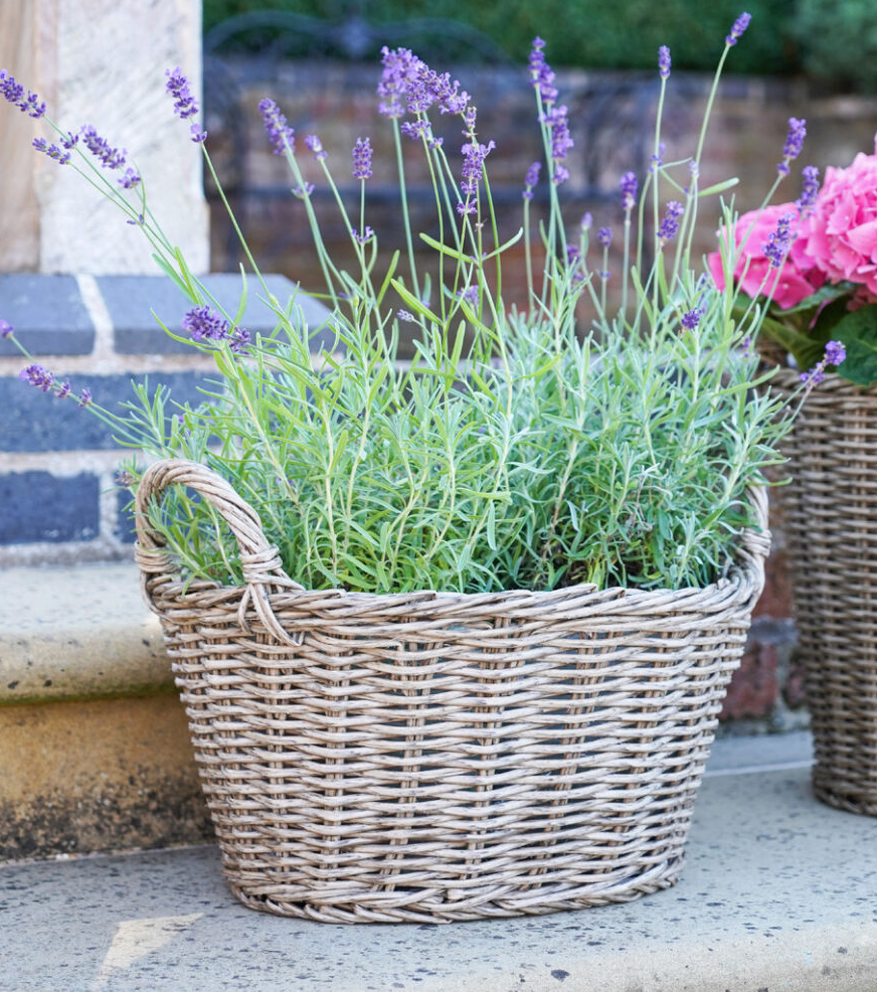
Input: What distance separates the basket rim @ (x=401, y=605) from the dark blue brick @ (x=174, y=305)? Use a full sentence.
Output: distance from the basket rim @ (x=401, y=605) to the dark blue brick @ (x=174, y=305) is roughly 63.7 centimetres
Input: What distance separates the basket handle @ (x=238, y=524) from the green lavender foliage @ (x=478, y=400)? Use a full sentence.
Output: distance from the basket handle @ (x=238, y=524) to the green lavender foliage @ (x=478, y=400) is roughly 16.9 centimetres
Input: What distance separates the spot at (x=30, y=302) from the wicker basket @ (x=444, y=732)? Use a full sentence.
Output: distance from the spot at (x=30, y=302) to the wicker basket @ (x=444, y=732) is roughly 68.6 centimetres
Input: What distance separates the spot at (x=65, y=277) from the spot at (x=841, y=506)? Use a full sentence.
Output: distance from the spot at (x=65, y=277) to the spot at (x=841, y=506) is roughly 74.5 centimetres
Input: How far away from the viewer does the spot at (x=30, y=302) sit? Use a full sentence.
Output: The range from the camera to the spot at (x=30, y=302) is 159.6 centimetres.
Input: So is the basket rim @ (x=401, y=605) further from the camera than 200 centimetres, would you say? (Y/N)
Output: N
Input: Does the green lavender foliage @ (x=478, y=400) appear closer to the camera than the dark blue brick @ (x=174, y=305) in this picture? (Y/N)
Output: Y
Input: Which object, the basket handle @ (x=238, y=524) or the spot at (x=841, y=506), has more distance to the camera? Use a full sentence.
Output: Comparing the basket handle @ (x=238, y=524) with the spot at (x=841, y=506), the object at greater depth is the spot at (x=841, y=506).
